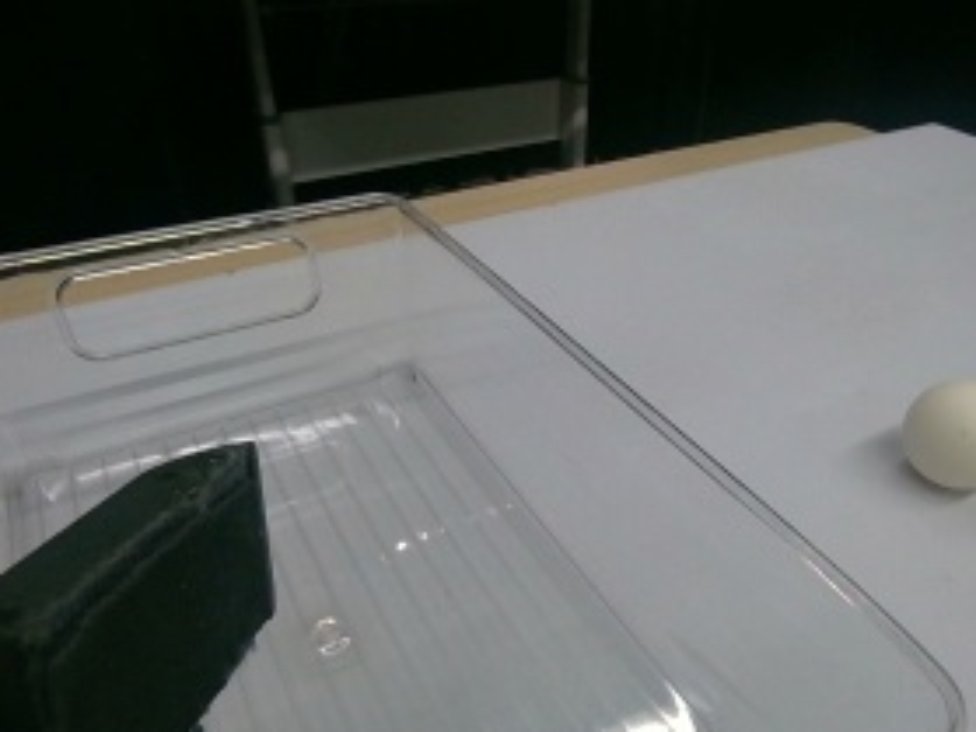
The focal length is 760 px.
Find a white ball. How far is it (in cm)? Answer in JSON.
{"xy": [963, 425], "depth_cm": 26.6}
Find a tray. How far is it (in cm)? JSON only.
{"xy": [571, 656], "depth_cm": 22.3}
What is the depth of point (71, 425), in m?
0.295
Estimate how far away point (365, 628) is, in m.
0.226
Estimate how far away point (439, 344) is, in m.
0.330
